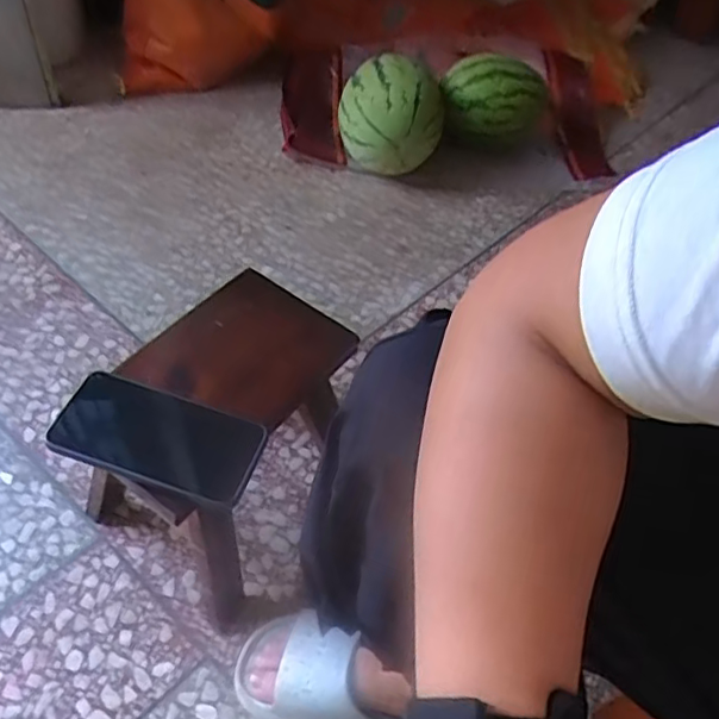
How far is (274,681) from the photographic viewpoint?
2.077ft

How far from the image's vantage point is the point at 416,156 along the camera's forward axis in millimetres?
1118

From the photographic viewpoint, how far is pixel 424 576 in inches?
10.41

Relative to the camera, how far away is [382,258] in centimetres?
104.6

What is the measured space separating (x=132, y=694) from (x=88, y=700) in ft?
0.13

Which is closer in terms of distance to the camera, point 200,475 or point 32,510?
point 200,475

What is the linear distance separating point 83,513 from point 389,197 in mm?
690

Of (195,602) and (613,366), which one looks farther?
(195,602)

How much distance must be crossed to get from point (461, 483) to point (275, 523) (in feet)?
1.78

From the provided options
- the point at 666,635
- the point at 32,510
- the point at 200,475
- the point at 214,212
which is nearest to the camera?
the point at 666,635

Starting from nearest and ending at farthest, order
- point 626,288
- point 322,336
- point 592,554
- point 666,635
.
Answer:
point 626,288
point 592,554
point 666,635
point 322,336

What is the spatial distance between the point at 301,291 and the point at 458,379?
0.75 meters

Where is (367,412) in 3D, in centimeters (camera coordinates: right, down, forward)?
(0.4, 2.7, 35.1)

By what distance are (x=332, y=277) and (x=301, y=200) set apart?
17.9 centimetres

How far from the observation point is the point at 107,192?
1099 mm

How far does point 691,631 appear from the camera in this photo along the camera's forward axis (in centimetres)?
34.1

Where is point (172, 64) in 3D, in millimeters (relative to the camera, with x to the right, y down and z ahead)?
(-346, -544, 1277)

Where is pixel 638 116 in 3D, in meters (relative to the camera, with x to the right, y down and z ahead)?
(0.576, -0.503, 1.428)

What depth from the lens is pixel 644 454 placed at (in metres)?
0.31

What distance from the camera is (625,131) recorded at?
1418mm

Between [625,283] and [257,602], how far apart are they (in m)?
0.58

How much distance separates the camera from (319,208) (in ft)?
3.65

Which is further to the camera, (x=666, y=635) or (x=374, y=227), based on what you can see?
(x=374, y=227)
